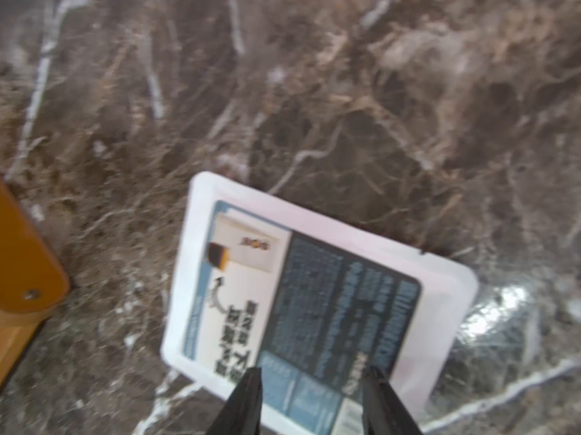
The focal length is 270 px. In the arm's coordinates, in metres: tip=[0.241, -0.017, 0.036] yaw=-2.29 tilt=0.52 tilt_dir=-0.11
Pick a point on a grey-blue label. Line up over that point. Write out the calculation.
Grey-blue label: pixel (303, 289)
Going straight down, the gripper lands at: (325, 357)
Gap right in the picture ≈ -0.010 m
Gap up in the picture ≈ 0.026 m
Picture right, in the arm's axes = (cos(yaw), sin(yaw)) = (cos(-2.29), sin(-2.29)) = (-0.659, -0.752)
Picture up, in the arm's axes = (-sin(yaw), cos(yaw)) = (0.752, -0.659)
Move = gap right * picture right + gap up * picture up = -0.010 * (-0.659, -0.752) + 0.026 * (0.752, -0.659) = (0.026, -0.010) m
New position = tip + move = (0.241, -0.017) + (0.026, -0.010) = (0.267, -0.027) m
Length of the move = sqrt(0.026^2 + (-0.010)^2) = 0.028 m
Lined up already (within 0.02 m)? 0.028 >= 0.02, so no
